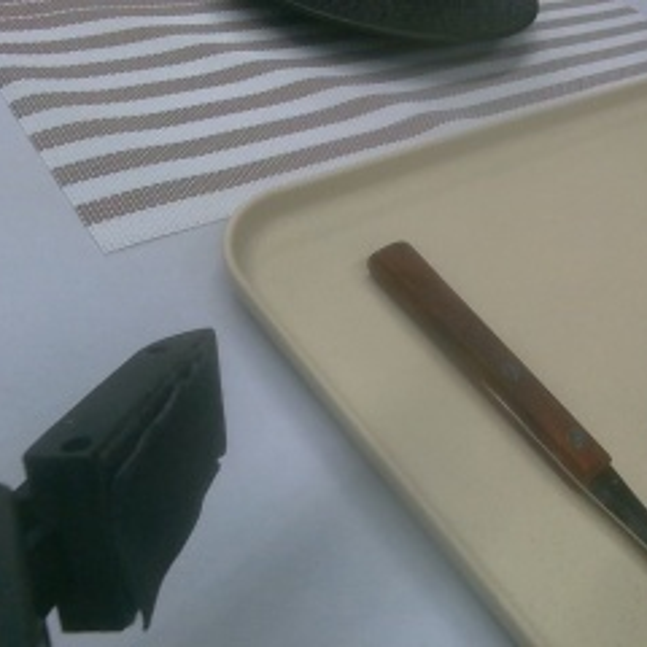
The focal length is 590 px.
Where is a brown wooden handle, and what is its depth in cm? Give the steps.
Position in the image: (405, 276)
Endpoints: (381, 250), (596, 473)
Size in the image = √((596 - 381)² + (473 - 250)²) = 310 px
True size ≈ 9.8 cm
Distance from the camera = focal length · true size / size in the image = 590 · 9.8 / 310 = 18.7 cm
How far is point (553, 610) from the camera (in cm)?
14.2
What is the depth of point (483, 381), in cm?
17.9
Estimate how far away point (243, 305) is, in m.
0.188
